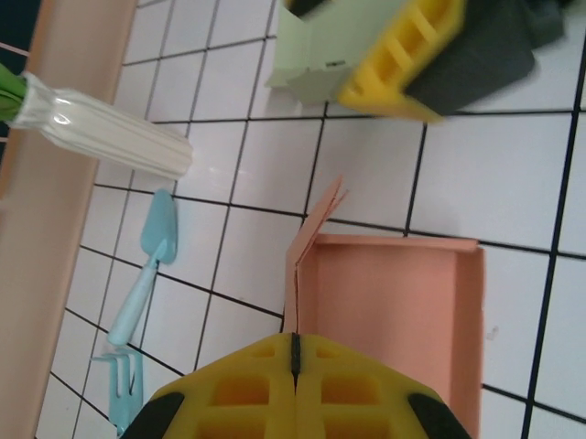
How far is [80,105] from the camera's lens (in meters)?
0.339

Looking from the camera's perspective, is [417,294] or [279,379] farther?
[417,294]

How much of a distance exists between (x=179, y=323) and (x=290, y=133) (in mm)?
253

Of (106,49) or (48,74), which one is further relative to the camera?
(106,49)

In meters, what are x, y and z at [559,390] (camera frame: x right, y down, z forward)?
(0.171, 0.107, 0.228)

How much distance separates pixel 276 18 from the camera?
16.36 inches

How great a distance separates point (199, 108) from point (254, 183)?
0.147 m

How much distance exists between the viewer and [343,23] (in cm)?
35.5

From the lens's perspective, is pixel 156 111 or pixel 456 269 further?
pixel 156 111

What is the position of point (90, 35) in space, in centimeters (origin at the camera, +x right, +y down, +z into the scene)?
(-32.2, -29.9, 57.4)

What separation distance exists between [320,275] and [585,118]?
0.227 meters

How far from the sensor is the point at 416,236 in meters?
0.292

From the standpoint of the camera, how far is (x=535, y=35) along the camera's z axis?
11.6cm

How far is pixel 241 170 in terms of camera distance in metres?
0.408

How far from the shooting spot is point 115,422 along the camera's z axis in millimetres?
439

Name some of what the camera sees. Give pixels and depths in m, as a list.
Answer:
- paper box [394, 312]: 0.286 m

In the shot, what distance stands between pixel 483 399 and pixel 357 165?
0.207 m

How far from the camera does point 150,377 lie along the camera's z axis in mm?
434
